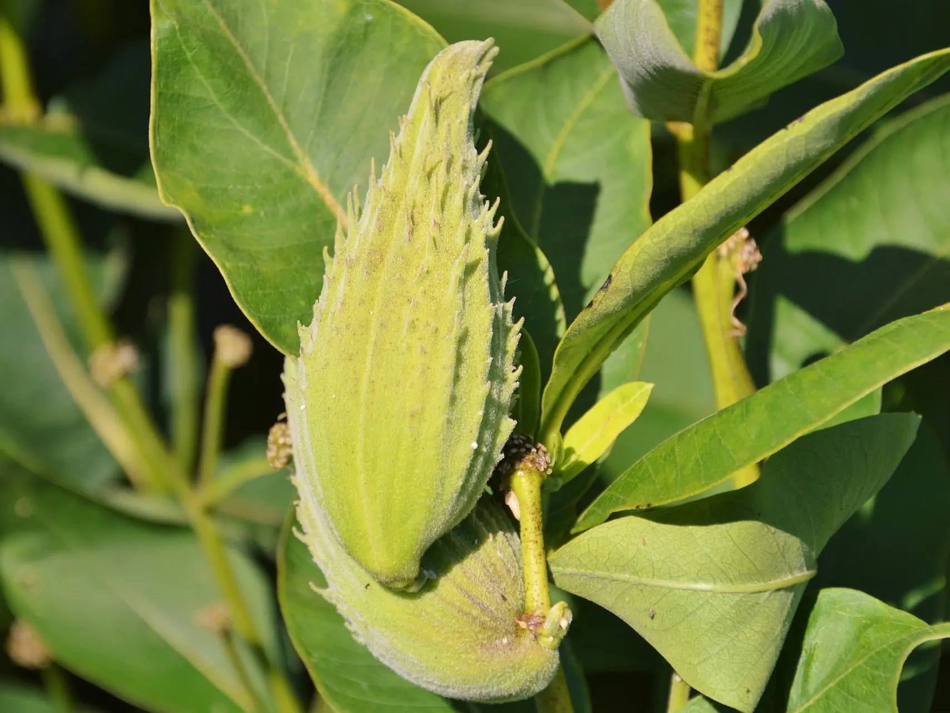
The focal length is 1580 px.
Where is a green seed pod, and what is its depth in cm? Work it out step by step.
Location: (410, 340)
Edges: (376, 576), (456, 44)
Apparent size = sqrt((456 - 376)^2 + (576 - 44)^2) = 538 px
Actual size: about 9.0 cm
Depth = focal length * actual size / apparent size = 1580 * 9.0 / 538 = 26.4 cm
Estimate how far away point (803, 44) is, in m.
0.29
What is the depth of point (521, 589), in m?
0.28
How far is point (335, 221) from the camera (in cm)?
31.9
